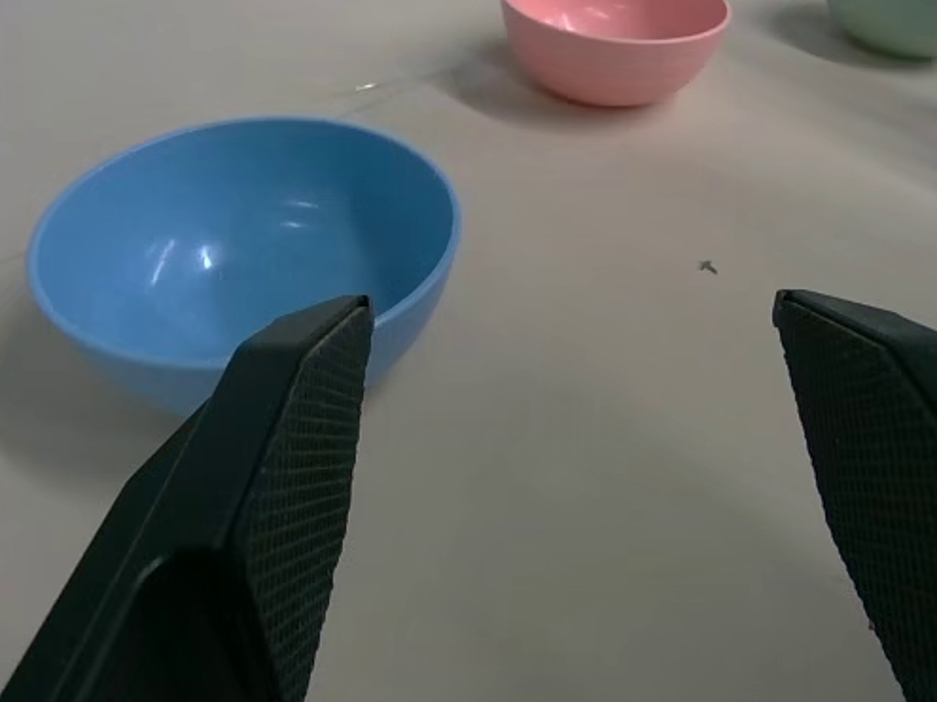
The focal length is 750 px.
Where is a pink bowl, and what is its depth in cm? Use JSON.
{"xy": [652, 17], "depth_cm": 46.0}
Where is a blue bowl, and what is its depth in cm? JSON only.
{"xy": [214, 229], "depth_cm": 28.2}
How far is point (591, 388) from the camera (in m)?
0.258
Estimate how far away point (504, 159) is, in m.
0.373
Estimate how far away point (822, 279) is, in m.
0.315
